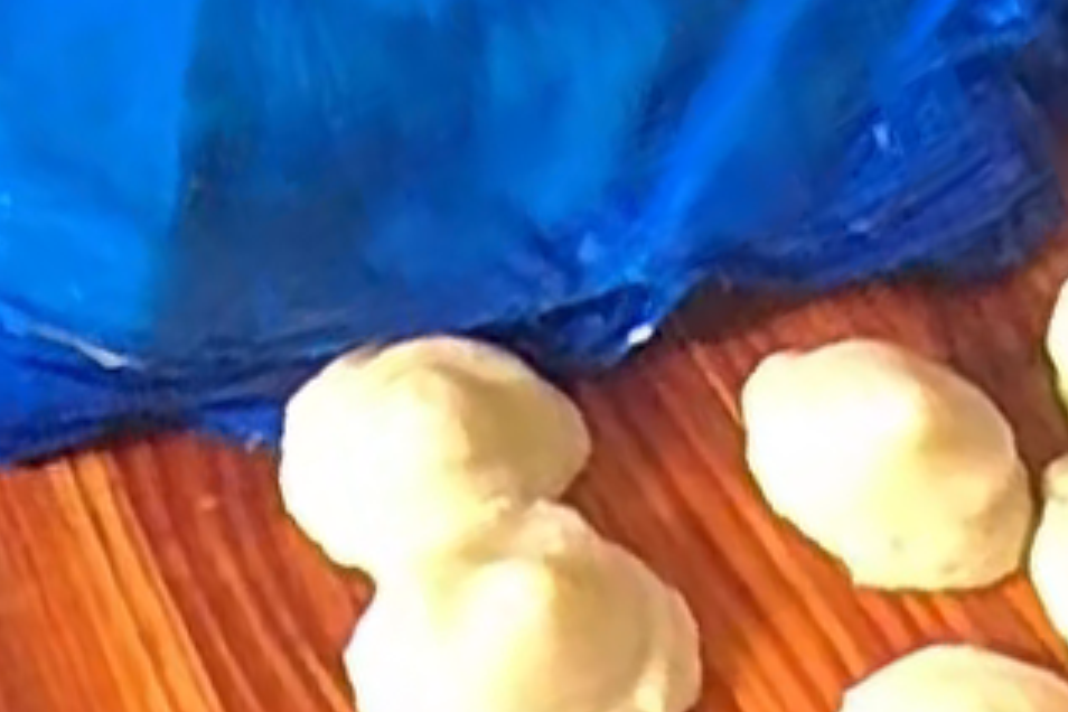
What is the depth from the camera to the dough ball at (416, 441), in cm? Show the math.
Edges: (286, 510), (565, 395)
Actual span across the line of sight: about 9.0 cm
Span in the image = sqrt((565 - 286)^2 + (510 - 395)^2) = 302 px
Focal length: about 2100 px
Depth = focal length * actual span / span in the image = 2100 * 9.0 / 302 = 62.6 cm
